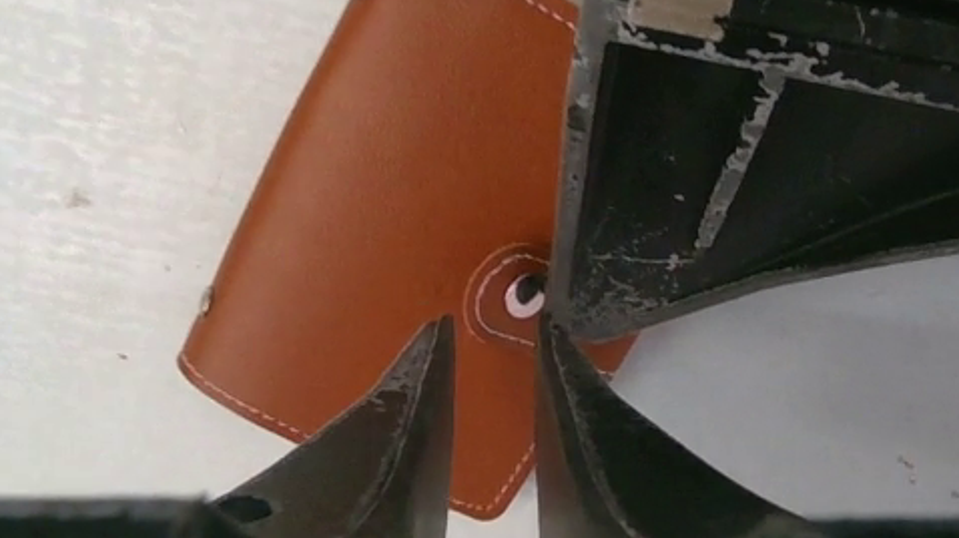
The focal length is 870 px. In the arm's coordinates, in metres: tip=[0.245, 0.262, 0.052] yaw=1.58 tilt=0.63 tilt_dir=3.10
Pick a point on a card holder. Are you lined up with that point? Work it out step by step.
Card holder: at (396, 225)
Spot straight below the gripper: (488, 296)
Offset right in the picture ≈ -0.018 m
Offset up in the picture ≈ 0.014 m
Picture right, in the arm's axes = (cos(yaw), sin(yaw)) = (cos(1.58), sin(1.58)) = (-0.009, 1.000)
Picture up, in the arm's axes = (-sin(yaw), cos(yaw)) = (-1.000, -0.009)
Move = offset right × picture right + offset up × picture up = -0.018 × (-0.009, 1.000) + 0.014 × (-1.000, -0.009) = (-0.014, -0.018) m
Goal = tip + move = (0.245, 0.262) + (-0.014, -0.018) = (0.231, 0.244) m
Distance to move = √((-0.014)² + (-0.018)²) = 0.023 m
Lined up (within 0.02 m)? 0.023 ≥ 0.02, so no
